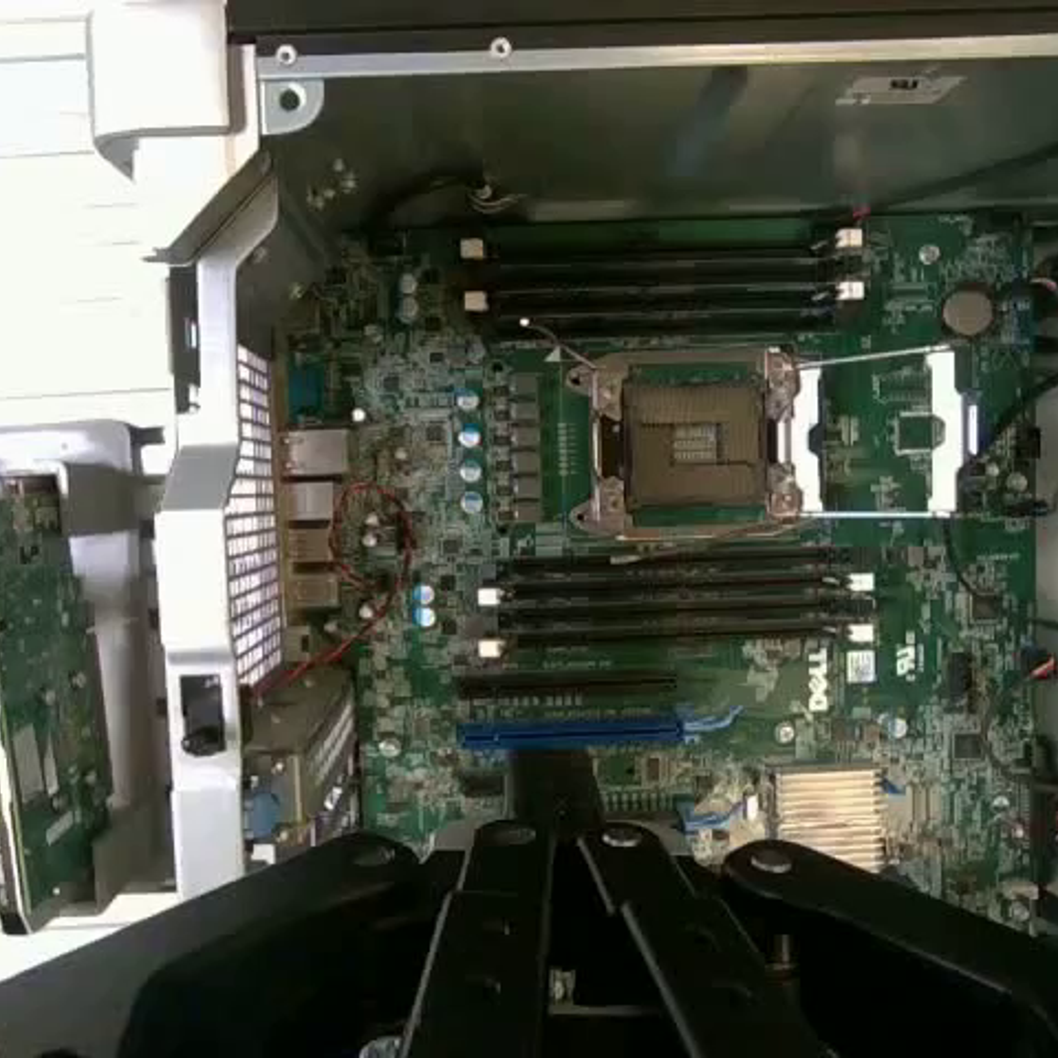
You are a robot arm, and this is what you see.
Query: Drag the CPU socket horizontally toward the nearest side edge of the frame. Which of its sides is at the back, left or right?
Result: left
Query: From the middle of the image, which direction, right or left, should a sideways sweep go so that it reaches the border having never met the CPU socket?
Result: left
